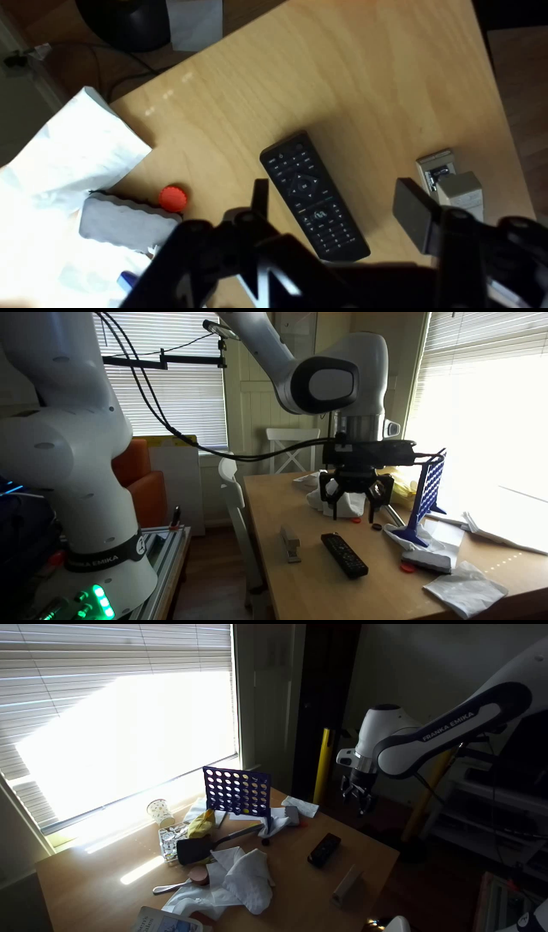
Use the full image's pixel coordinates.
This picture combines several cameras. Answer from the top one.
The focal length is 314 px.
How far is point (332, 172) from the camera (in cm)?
34.2
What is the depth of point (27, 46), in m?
1.008
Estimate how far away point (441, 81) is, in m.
0.307
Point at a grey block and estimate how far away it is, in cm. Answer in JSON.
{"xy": [126, 222], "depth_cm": 34.9}
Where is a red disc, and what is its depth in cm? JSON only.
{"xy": [173, 199], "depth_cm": 35.5}
